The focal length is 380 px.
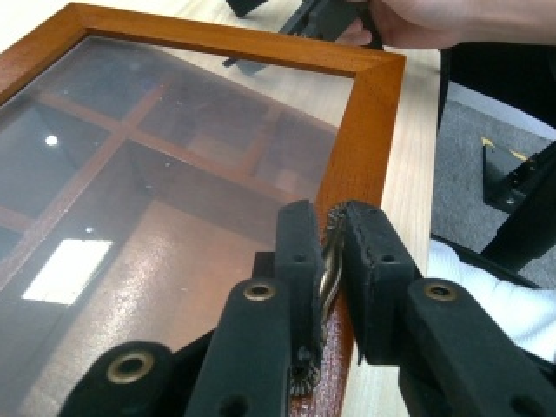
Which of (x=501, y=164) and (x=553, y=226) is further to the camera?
(x=501, y=164)

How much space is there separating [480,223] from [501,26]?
3.713ft

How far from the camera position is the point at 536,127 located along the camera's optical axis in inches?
64.48

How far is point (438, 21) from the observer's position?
29.5 centimetres

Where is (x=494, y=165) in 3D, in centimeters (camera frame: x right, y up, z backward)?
(85.2, 16.8, -144.7)

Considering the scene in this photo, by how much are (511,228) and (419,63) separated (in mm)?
235

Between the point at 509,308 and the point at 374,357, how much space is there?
31.4 centimetres

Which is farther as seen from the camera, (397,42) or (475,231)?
(475,231)

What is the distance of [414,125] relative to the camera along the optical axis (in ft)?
1.13

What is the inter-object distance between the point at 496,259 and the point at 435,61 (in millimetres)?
273

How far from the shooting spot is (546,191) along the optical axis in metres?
0.40

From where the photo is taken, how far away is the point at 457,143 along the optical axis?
1485 mm

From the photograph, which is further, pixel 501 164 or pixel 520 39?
pixel 501 164

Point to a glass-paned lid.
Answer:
(98, 200)

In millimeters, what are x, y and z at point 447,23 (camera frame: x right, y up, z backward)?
(136, 149, -297)

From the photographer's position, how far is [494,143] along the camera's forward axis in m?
1.54

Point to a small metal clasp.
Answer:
(327, 264)

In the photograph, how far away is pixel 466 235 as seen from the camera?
123.3 centimetres

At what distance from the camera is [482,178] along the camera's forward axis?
141.2cm
